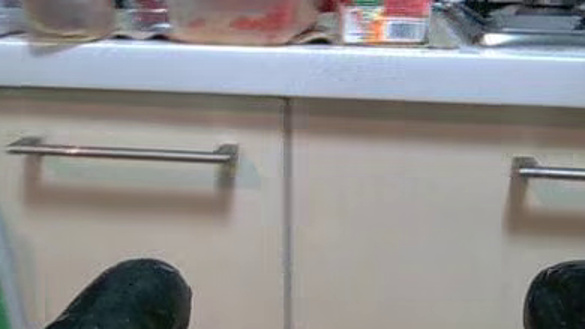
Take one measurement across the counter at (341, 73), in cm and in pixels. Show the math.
True span ≈ 4.0 cm
Endpoints: (341, 98), (343, 46)
Span in pixels = √((343 − 341)² + (98 − 46)²) = 52 px
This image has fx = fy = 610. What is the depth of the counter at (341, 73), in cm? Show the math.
Depth = focal length × true span ÷ span in pixels = 610 × 4.0 ÷ 52 = 46.9 cm
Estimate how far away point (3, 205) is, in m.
0.594
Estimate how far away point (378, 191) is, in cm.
53.2
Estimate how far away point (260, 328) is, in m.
0.608
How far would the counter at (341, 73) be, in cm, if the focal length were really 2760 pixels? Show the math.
Depth = focal length × true span ÷ span in pixels = 2760 × 4.0 ÷ 52 = 212.3 cm
